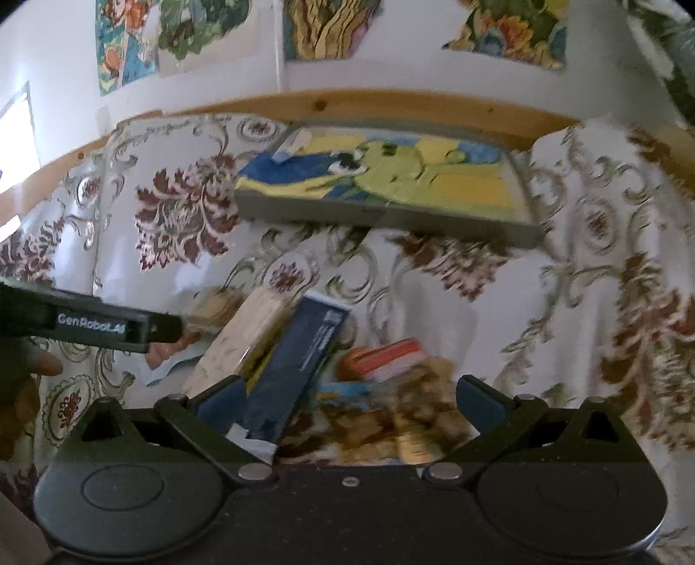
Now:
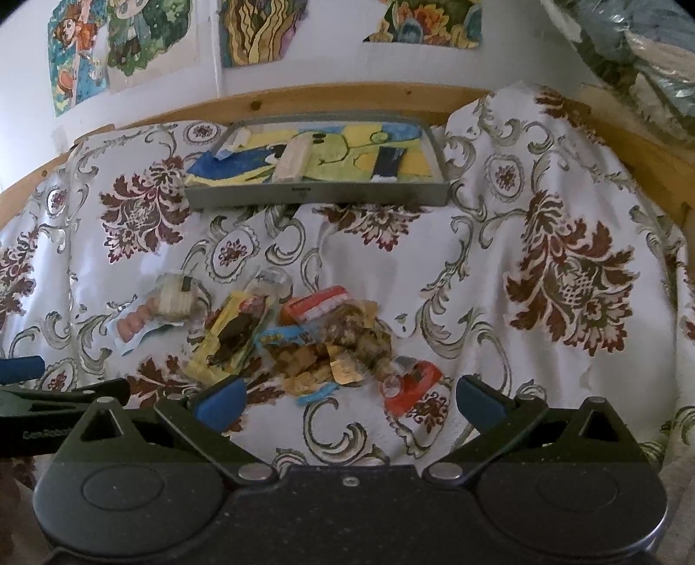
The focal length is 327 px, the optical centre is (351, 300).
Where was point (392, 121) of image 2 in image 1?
[470, 140]
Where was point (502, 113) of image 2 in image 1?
[593, 149]
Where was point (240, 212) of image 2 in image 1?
[298, 227]
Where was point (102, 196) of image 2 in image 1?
[139, 191]
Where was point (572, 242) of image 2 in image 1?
[665, 316]
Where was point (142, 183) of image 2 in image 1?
[186, 180]
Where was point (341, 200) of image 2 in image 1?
[418, 229]
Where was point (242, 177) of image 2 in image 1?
[302, 186]
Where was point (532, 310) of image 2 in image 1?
[624, 395]
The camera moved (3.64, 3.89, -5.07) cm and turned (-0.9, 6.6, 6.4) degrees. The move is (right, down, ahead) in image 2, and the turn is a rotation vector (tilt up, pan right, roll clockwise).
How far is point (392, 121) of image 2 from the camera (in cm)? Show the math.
Match in image 1: (470, 140)
Lens distortion: too large to triangulate
Estimated depth ≈ 53.4 cm
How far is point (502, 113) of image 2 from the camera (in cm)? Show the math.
Match in image 1: (593, 149)
Lens distortion: too large to triangulate
Estimated depth ≈ 39.4 cm
